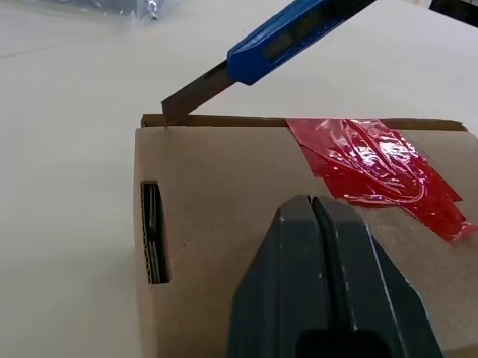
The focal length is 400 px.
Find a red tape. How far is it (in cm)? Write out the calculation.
Location: (367, 165)
Opposite edges: (293, 133), (460, 199)
Apparent span = sqrt((460 - 293)^2 + (199 - 133)^2) = 180 px
Physical span: about 6.3 cm
Distance = focal length * physical span / apparent span = 400 * 6.3 / 180 = 14.0 cm
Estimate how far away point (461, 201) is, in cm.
13.8
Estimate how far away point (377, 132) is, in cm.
16.1
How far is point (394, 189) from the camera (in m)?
0.134
